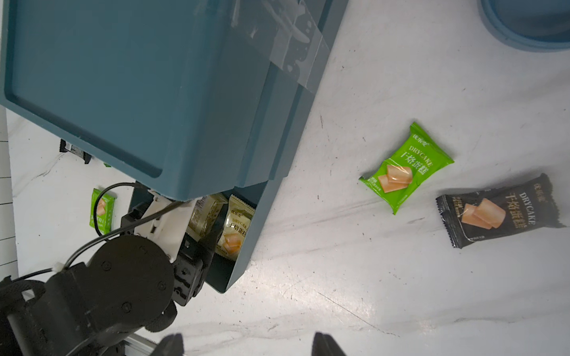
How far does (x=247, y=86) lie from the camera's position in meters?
0.167

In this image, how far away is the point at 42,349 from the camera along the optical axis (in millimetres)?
131

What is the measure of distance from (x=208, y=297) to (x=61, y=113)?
0.321 m

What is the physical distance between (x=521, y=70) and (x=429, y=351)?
0.916ft

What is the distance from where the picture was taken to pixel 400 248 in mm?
318

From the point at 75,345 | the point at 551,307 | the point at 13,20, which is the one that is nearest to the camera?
the point at 75,345

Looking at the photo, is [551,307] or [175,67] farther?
[551,307]

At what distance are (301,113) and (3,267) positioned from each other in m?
0.792

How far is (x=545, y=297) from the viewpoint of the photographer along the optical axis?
0.929 ft

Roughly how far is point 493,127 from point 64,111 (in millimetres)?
367

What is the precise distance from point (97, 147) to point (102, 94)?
0.099 feet

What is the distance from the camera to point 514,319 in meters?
0.290

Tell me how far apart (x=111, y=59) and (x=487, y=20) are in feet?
0.967

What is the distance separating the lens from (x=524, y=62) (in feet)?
0.927

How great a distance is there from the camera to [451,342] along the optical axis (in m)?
0.307

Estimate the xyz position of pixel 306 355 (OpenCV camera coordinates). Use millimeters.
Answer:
(27, 226, 356)

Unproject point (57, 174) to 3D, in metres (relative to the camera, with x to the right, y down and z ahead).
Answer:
(-0.474, -0.007, 0.495)

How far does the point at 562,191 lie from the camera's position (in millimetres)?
278

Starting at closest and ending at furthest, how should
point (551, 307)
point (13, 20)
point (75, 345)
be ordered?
point (75, 345)
point (13, 20)
point (551, 307)

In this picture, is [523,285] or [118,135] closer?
[118,135]

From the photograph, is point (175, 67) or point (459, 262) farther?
point (459, 262)

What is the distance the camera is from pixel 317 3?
23.0 cm

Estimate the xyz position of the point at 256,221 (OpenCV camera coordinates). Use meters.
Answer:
(-0.037, 0.051, 0.325)
